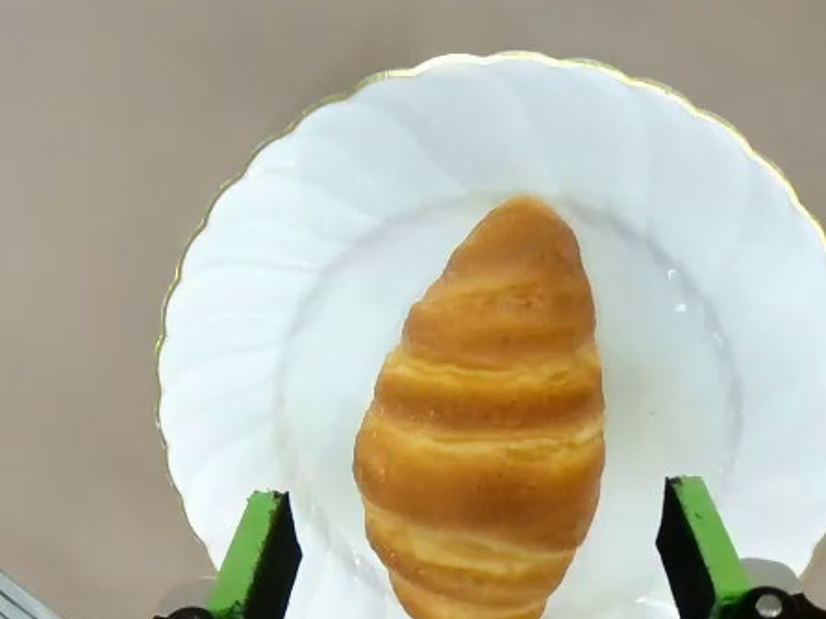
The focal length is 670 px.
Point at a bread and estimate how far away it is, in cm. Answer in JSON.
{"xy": [484, 425], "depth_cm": 16.3}
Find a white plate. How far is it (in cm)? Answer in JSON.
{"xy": [739, 286], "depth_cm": 17.5}
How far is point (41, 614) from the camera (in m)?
0.461
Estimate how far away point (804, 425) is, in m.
0.180
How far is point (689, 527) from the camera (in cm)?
11.3
